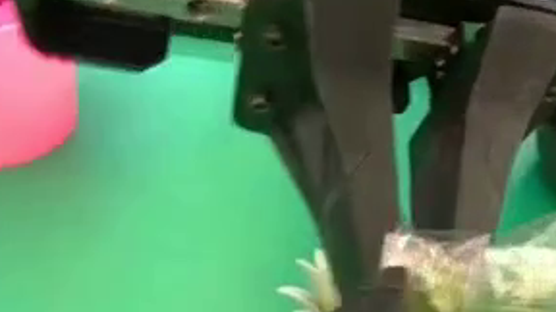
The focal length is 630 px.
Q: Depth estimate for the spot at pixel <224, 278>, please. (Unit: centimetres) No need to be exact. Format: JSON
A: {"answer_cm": 42}
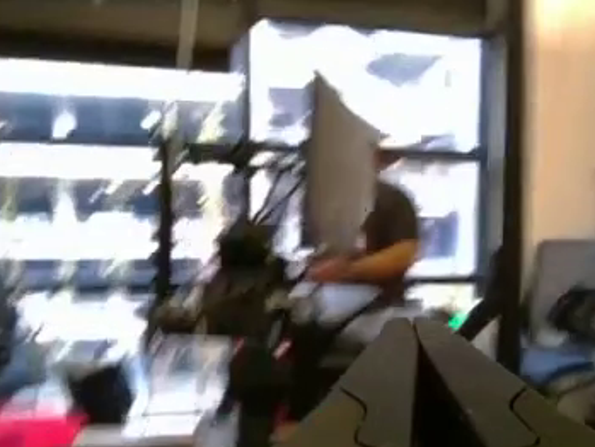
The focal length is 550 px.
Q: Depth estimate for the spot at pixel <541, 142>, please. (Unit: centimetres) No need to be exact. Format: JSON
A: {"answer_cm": 319}
